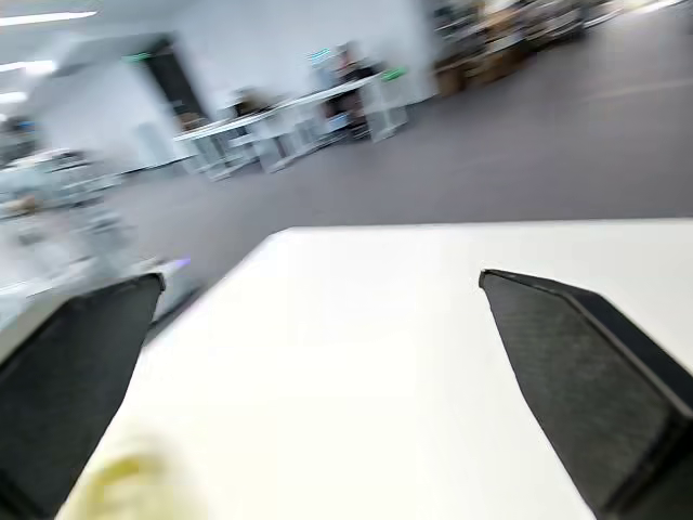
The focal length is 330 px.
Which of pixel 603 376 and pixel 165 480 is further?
pixel 165 480

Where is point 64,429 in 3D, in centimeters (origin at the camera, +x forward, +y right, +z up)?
(6.1, -5.3, -2.9)

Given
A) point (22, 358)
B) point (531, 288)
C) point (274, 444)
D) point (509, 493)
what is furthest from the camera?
point (274, 444)

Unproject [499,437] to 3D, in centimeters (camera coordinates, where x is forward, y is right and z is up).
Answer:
(23.6, 11.0, -11.6)

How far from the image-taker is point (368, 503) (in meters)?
0.22

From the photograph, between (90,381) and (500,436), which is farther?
(500,436)

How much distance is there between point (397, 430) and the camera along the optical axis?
26.2 cm

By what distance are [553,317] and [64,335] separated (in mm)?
95

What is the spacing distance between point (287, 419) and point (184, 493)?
0.311ft

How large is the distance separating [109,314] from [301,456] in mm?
235

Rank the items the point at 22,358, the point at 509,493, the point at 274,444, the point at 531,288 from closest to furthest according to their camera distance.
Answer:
the point at 22,358, the point at 531,288, the point at 509,493, the point at 274,444

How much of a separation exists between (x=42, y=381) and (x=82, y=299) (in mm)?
17

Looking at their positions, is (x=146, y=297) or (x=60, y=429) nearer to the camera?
(x=60, y=429)

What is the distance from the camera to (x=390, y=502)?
0.22 meters

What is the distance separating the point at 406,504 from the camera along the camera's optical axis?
0.706 ft

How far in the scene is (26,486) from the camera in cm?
5.1

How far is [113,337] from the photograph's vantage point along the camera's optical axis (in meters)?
0.08

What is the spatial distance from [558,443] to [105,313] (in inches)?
3.99

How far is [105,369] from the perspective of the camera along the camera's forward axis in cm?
7.4

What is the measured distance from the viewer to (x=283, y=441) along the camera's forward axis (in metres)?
0.28

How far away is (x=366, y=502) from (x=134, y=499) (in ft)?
0.64

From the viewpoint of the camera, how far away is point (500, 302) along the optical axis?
88 millimetres

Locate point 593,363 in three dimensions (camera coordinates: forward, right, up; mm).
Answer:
(57, 43, -15)
